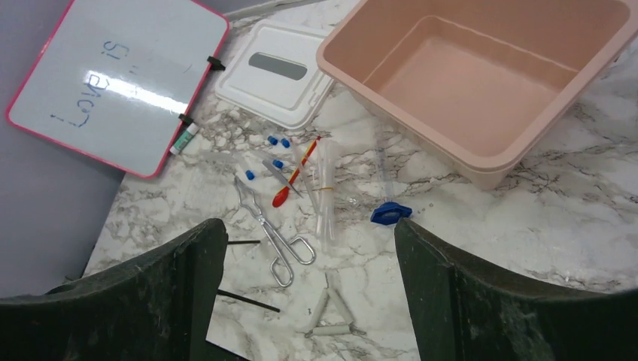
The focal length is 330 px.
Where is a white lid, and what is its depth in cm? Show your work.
Location: (273, 83)
Endpoints: (259, 115), (301, 26)
Span in the image = √((301 − 259)² + (115 − 26)²) = 98 px
Physical span ≈ 21.0 cm
Depth = focal length × physical span ÷ span in the image = 330 × 21.0 ÷ 98 = 70.7 cm
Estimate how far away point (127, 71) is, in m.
0.704
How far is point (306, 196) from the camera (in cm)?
54.5
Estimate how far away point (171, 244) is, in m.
0.109
